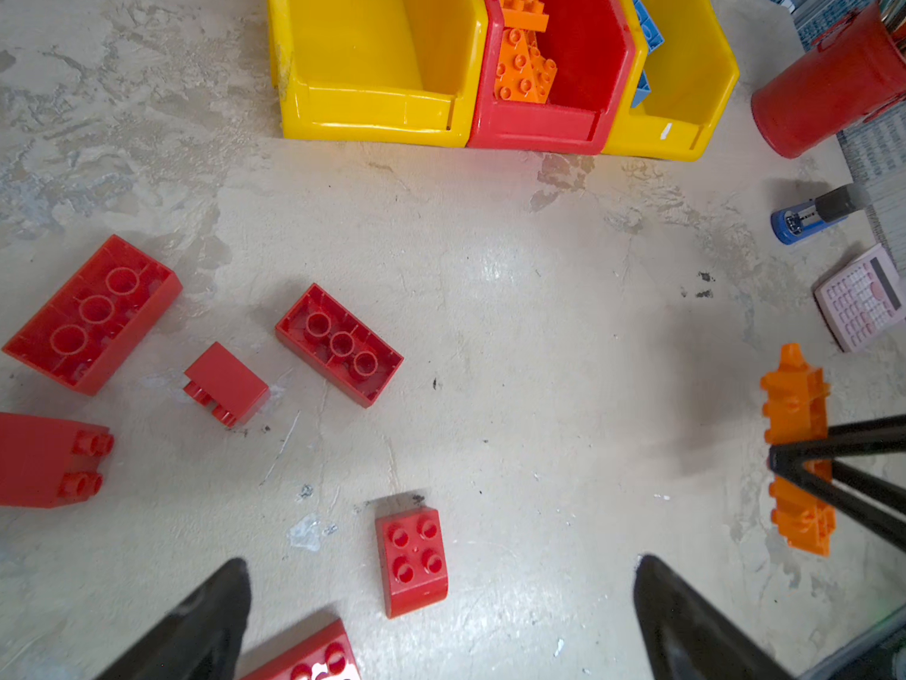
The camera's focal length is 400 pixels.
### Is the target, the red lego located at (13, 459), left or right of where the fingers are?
Left

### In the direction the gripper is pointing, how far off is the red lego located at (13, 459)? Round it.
Approx. 6 cm

